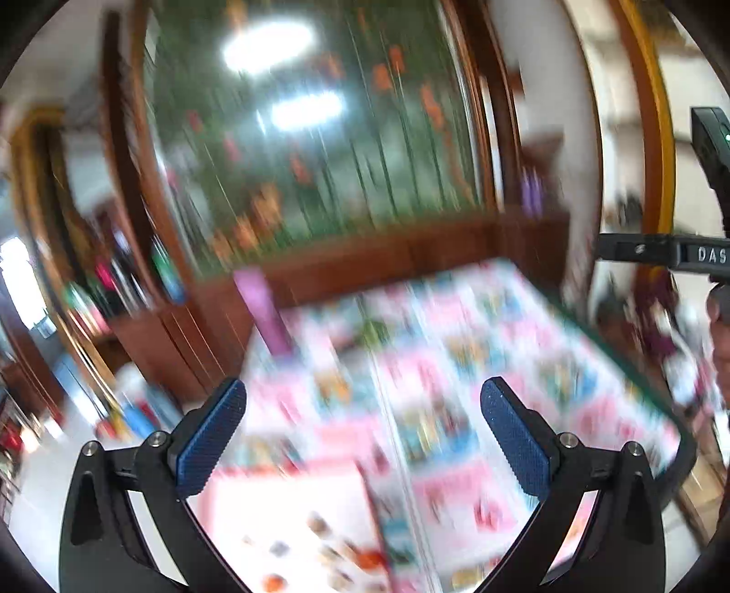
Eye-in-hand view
[INFO] d(pixel (x=237, y=219), the purple bottle near (x=267, y=310)): 92 centimeters.
[INFO] dist the pink-edged white board near (x=283, y=516) to the wooden cabinet near (x=411, y=256): 128 centimeters.
[INFO] depth gap pixel (x=487, y=117) vs the pink-edged white board near (x=283, y=516): 95 centimeters.
[INFO] camera range to the wooden cabinet near (x=411, y=256): 141 centimeters.
[INFO] the purple bottle near (x=267, y=310) depth estimate: 56 centimeters.
